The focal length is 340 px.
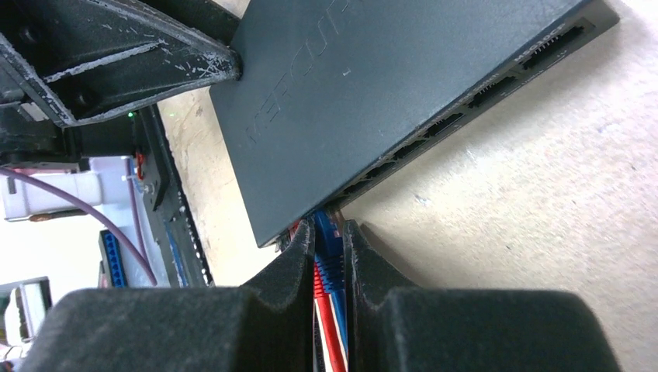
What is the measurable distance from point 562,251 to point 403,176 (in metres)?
0.058

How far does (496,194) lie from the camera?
0.342 ft

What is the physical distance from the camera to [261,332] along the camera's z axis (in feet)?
0.138

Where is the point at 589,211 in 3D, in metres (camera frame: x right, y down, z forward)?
(0.066, 0.006, 0.087)

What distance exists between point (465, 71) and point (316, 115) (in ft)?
0.187

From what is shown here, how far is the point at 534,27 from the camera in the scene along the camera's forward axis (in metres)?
0.070

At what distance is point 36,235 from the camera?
205.5 cm

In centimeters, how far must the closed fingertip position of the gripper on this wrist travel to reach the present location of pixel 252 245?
10.6

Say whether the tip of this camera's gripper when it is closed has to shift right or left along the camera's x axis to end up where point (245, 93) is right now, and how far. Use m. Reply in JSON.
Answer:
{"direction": "left", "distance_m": 0.042}

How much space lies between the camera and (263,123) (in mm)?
153

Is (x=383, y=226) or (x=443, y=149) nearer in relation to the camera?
(x=443, y=149)

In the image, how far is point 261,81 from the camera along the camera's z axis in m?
0.151

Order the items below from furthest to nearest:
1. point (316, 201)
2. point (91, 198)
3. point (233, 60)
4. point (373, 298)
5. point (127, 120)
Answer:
point (91, 198)
point (127, 120)
point (233, 60)
point (316, 201)
point (373, 298)

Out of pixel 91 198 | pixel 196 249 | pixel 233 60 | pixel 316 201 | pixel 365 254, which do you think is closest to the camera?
pixel 365 254

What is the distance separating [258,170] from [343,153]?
0.197 ft

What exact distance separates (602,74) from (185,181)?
0.327 meters

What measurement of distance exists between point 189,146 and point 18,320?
8.348 feet

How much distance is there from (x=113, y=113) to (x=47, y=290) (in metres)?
2.673

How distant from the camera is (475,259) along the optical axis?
11.2 centimetres

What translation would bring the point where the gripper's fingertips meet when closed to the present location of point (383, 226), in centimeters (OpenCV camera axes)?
(2.2, -1.1, -0.7)

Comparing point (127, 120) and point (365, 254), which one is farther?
point (127, 120)

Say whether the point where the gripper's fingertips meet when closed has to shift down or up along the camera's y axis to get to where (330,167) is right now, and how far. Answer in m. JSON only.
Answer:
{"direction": "up", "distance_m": 0.035}

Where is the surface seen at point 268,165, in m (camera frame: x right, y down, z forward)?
(-0.030, -0.011, 0.153)

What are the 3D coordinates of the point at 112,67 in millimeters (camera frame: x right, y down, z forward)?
(-104, -57, 155)

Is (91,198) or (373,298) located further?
(91,198)

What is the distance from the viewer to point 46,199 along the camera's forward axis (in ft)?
2.215

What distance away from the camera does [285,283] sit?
7.9 centimetres
